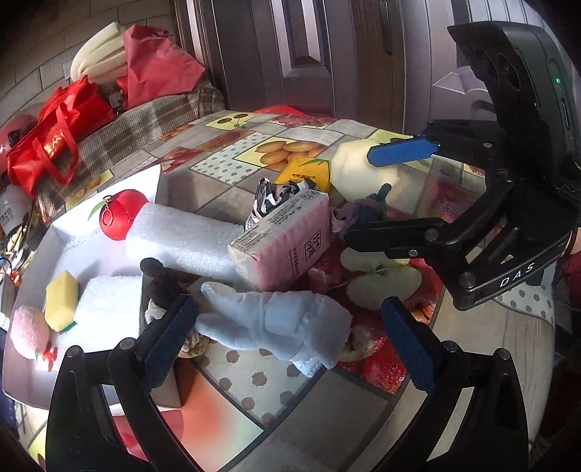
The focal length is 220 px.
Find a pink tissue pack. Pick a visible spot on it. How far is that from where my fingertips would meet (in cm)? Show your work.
Where the fingertips would meet: at (287, 296), depth ~ 13.1 cm
Pink tissue pack: at (285, 243), depth ~ 13.1 cm
Ahead = object depth - fingertip depth = 13.1 - 13.1 = 0.0 cm
Right of the fingertips ~ -0.1 cm
Down from the fingertips ~ -3.2 cm
Straight-line distance = sqrt(ahead**2 + right**2 + down**2) = sqrt(0.0**2 + (-0.1)**2 + (-3.2)**2) = 3.2 cm
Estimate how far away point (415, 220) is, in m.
0.096
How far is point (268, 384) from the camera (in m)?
0.113
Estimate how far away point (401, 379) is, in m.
0.103
